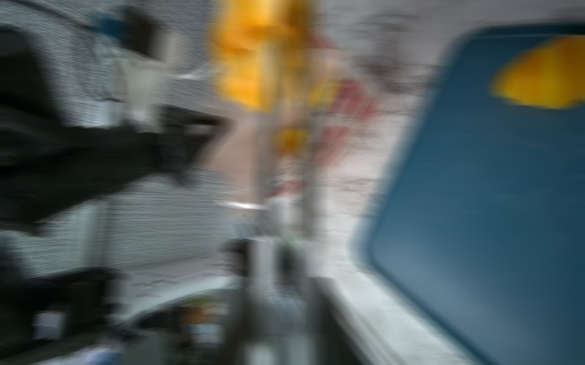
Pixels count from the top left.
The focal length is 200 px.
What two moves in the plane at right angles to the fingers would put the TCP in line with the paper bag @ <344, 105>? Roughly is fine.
The move is 7 centimeters right and 5 centimeters up.
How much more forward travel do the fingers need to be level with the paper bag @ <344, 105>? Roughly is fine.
About 20 centimeters.
